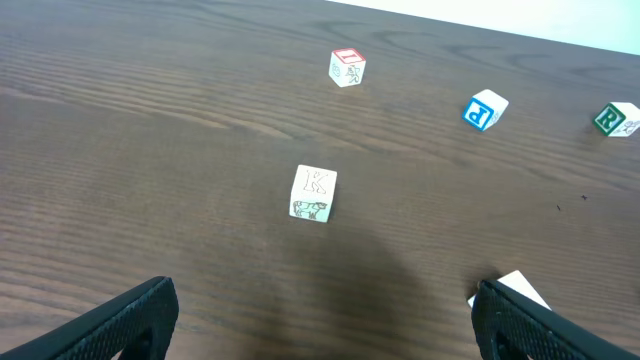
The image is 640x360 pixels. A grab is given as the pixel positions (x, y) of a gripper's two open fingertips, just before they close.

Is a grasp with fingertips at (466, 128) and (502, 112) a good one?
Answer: Yes

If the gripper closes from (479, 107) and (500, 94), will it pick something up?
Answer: No

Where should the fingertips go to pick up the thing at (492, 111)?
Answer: [[450, 104], [510, 132]]

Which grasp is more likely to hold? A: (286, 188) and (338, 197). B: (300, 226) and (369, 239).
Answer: A

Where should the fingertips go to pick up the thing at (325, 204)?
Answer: [[278, 195], [343, 207]]

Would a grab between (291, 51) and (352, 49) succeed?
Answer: No

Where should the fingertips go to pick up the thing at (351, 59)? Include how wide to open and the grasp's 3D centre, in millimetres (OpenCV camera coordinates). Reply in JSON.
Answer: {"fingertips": [[317, 75], [371, 72]], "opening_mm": 69, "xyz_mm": [27, -126, 383]}

